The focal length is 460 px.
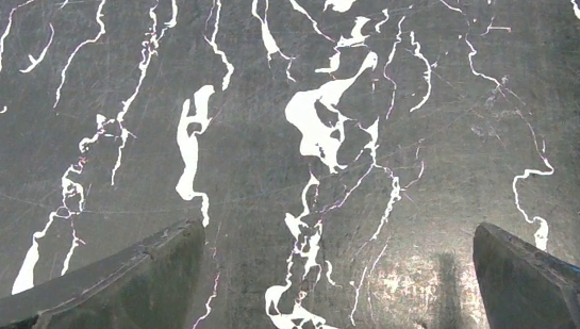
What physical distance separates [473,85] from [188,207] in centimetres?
12.9

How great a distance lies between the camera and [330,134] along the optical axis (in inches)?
7.58

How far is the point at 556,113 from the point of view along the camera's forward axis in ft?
0.595

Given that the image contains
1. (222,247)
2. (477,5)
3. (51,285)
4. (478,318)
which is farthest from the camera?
(477,5)

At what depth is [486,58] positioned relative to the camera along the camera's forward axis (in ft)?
0.640

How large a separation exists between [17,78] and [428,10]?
190mm

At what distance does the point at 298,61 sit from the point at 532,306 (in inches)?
5.67

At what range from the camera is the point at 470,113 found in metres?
0.187

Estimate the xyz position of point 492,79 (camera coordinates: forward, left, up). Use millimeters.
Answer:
(191, -88, 37)

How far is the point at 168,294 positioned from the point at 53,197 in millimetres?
100

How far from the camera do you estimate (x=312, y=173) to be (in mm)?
188

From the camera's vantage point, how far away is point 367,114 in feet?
0.635

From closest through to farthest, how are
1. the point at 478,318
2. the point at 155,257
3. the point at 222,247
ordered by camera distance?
1. the point at 155,257
2. the point at 478,318
3. the point at 222,247

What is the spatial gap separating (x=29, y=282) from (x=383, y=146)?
5.86 inches

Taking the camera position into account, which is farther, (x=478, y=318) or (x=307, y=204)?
(x=307, y=204)

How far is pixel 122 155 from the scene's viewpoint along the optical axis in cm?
20.2

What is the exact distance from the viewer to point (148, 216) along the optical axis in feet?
0.627

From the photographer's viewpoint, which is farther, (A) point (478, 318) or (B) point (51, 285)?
(A) point (478, 318)

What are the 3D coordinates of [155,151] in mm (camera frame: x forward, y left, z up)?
(201, 56, 5)

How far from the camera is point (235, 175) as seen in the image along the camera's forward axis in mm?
192

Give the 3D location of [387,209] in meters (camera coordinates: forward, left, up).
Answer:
(0.178, -0.039, -0.018)

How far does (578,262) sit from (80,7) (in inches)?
9.74
